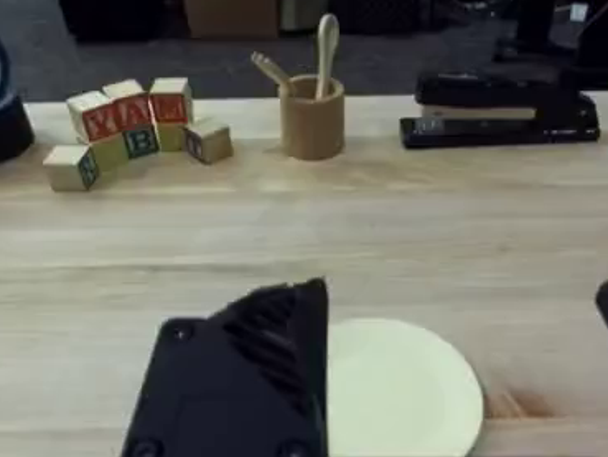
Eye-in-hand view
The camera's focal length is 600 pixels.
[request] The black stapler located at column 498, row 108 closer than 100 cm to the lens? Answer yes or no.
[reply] Yes.
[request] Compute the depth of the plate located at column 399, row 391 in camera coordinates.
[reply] Around 34.2 cm.
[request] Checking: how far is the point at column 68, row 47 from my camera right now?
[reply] Around 318.9 cm.
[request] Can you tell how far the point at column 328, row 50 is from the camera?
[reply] Around 53.5 cm.
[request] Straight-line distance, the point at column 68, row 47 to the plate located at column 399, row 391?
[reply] Around 328.3 cm.
